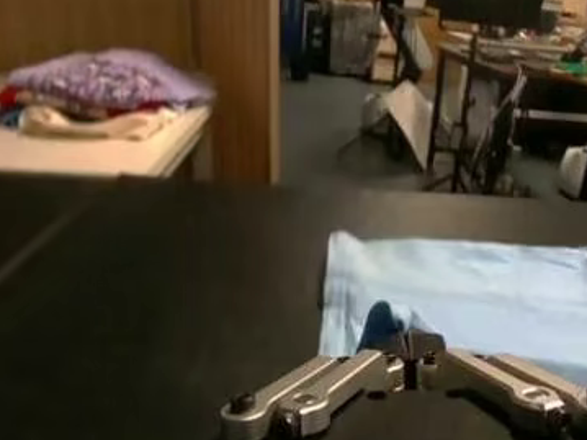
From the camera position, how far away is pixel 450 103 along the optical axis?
3.60m

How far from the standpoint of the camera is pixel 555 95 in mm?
3694

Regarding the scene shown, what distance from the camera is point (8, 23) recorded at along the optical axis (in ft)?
4.33

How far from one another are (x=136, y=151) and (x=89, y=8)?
717mm

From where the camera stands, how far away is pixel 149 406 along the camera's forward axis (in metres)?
0.33

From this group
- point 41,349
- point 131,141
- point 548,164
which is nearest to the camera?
point 41,349

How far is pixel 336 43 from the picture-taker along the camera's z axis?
599.5 centimetres

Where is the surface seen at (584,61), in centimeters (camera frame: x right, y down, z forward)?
(163.2, -89.6, 280.6)

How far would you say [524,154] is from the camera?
3630 millimetres

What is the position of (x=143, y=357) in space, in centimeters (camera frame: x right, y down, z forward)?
(-9.6, 8.9, 37.1)

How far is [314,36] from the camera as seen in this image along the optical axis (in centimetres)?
643.4

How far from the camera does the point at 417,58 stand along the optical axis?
3657 mm

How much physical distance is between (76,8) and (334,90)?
4.23 metres

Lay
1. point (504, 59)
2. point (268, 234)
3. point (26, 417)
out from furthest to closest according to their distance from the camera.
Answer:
point (504, 59)
point (268, 234)
point (26, 417)

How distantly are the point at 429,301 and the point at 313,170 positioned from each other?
2748 millimetres

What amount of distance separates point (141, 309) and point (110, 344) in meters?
0.04

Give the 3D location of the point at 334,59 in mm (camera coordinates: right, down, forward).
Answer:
(476, -1809, 6098)

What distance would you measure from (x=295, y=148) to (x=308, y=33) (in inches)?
128.52

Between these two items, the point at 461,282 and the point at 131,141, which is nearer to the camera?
the point at 461,282

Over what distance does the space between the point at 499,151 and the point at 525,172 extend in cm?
113.5

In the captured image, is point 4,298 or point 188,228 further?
point 188,228

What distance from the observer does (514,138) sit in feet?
12.52

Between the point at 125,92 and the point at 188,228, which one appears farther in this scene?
the point at 125,92
